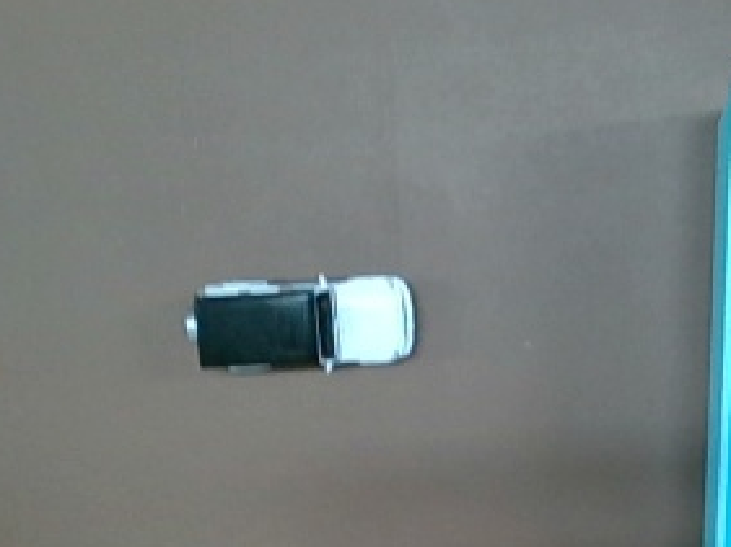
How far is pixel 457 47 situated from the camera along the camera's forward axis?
0.61m

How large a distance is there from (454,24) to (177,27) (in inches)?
6.62

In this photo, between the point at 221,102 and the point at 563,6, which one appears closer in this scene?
the point at 563,6

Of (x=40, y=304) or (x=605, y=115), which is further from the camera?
(x=40, y=304)

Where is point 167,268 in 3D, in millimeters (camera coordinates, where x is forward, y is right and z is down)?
(652, -120, -2)

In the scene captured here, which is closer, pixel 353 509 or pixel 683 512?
pixel 683 512

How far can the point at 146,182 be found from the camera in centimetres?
65.2

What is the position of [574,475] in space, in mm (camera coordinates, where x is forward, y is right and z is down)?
(607, 129, 126)

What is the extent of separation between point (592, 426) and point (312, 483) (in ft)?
0.59

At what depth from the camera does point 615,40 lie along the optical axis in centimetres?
59.7

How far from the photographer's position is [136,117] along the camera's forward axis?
65.2cm

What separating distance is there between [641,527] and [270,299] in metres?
0.27

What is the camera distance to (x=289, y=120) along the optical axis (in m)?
0.64

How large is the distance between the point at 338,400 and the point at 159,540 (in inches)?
5.85

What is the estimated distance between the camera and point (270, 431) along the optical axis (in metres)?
0.64

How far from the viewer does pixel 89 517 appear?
0.66 metres

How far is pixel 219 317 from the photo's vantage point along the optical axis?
59.6 centimetres

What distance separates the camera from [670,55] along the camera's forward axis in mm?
591

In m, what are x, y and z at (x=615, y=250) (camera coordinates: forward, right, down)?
(0.600, 0.152, -0.015)

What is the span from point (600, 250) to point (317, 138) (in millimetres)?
185

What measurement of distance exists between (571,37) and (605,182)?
3.47 inches
